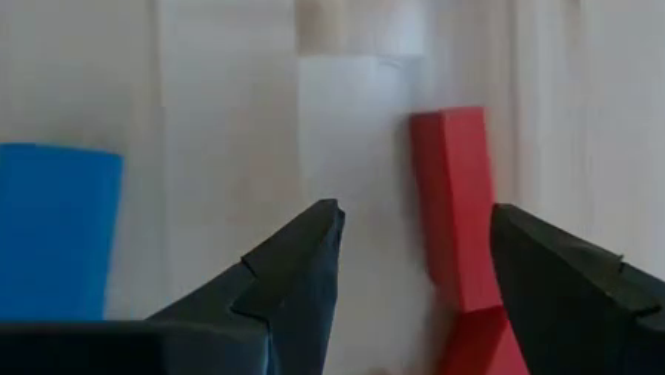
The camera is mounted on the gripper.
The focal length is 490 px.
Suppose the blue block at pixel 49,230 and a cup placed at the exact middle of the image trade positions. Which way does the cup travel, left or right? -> left
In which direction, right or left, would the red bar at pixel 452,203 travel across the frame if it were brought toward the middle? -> left
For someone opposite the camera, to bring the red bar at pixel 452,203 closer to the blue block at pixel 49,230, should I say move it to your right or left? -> right
